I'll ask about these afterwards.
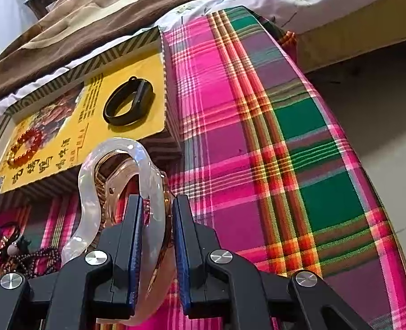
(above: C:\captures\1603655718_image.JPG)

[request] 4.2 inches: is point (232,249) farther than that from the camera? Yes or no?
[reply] Yes.
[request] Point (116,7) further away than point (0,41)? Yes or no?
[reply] No.
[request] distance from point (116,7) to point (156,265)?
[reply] Approx. 38.1 inches.
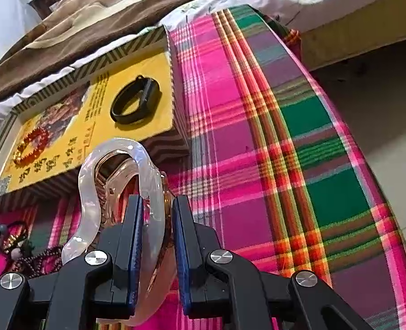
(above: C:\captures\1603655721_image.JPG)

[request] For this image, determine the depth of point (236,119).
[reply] Approx. 9.7 inches.
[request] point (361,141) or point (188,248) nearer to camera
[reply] Point (188,248).
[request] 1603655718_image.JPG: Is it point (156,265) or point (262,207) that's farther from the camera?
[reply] Point (262,207).
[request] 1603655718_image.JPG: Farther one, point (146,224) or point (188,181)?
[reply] Point (188,181).
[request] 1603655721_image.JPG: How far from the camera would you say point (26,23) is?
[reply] Approx. 72.8 inches.
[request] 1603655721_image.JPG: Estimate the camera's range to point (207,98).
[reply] Approx. 11.0 inches.
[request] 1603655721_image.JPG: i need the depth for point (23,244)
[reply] Approx. 9.2 inches.
